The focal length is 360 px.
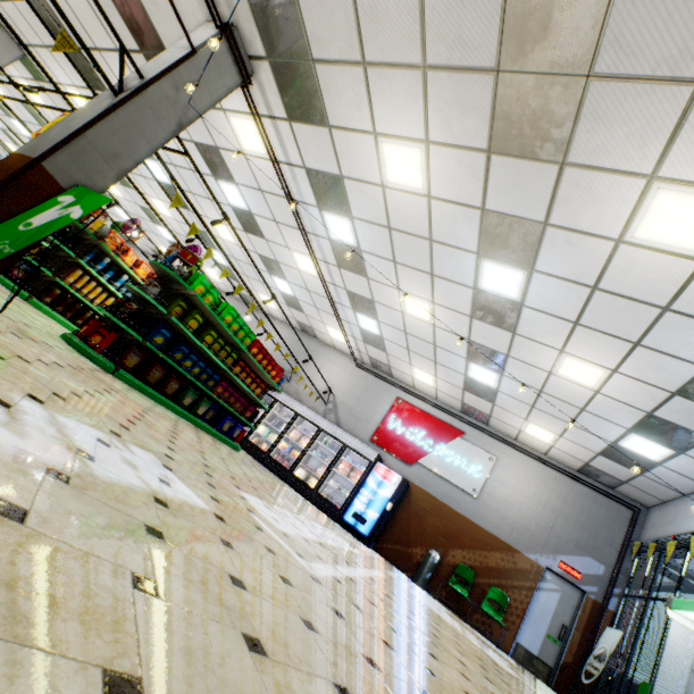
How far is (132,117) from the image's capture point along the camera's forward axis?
4.88 meters

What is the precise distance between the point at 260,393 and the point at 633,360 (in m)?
7.99

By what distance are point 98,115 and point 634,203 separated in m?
6.52

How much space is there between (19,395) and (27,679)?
184cm

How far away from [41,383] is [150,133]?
13.7 feet

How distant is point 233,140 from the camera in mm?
7704

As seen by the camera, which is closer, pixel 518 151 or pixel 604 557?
pixel 518 151

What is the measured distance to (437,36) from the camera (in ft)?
13.2

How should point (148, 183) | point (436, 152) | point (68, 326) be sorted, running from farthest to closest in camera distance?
point (148, 183)
point (68, 326)
point (436, 152)

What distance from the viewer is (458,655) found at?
12.6 ft

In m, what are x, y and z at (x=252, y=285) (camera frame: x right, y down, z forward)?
(-3.69, -2.39, 14.36)

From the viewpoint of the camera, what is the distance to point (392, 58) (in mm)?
4489

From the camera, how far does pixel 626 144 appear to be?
12.3ft

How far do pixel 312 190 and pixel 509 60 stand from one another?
14.2 ft

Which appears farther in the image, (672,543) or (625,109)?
(672,543)

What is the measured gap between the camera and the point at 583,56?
3432 millimetres

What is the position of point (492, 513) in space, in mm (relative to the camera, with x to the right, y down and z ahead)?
(4134, 4751, 10202)

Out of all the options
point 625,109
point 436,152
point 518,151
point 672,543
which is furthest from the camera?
point 672,543

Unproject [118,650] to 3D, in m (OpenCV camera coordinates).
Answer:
(-0.53, 0.70, 0.84)

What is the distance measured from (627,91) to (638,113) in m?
0.24

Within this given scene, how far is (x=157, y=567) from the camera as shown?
1.30 m

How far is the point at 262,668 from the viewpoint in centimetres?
116

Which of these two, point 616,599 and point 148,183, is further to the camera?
point 148,183
